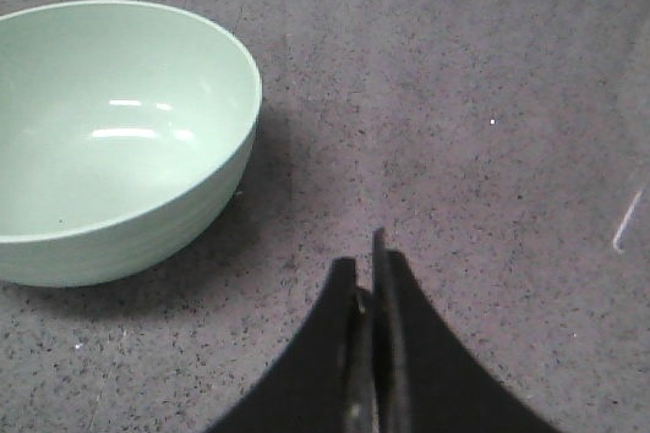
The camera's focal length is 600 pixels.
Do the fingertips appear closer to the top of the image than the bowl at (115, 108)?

no

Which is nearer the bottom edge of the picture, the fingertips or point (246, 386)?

point (246, 386)

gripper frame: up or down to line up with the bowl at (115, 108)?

down

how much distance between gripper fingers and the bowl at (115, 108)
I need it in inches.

13.5 inches

